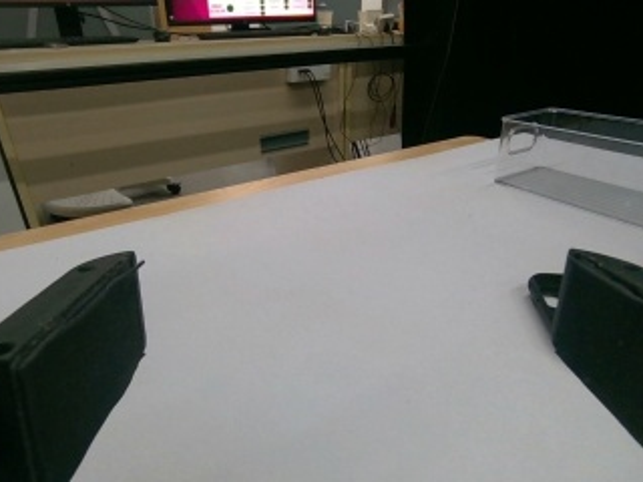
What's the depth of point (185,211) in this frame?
around 0.448 meters

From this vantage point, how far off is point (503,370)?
around 0.242 meters

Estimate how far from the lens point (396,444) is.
around 0.199 meters

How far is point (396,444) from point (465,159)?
around 0.478 meters

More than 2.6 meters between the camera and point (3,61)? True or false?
false

